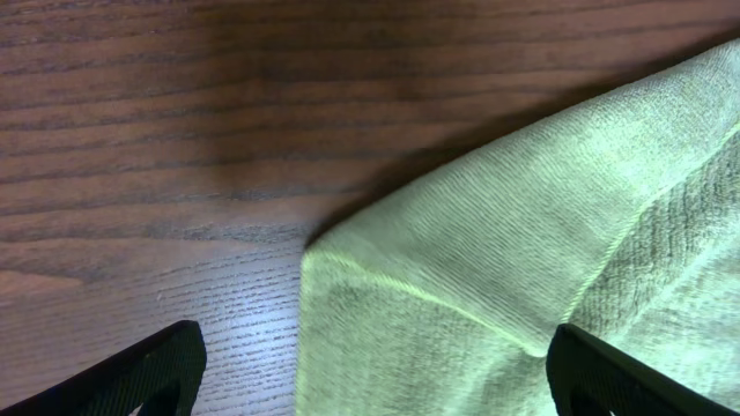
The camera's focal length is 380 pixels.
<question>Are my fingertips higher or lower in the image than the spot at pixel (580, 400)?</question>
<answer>higher</answer>
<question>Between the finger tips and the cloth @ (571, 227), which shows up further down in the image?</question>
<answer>the finger tips</answer>
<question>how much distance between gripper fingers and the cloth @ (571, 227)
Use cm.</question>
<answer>13.8</answer>
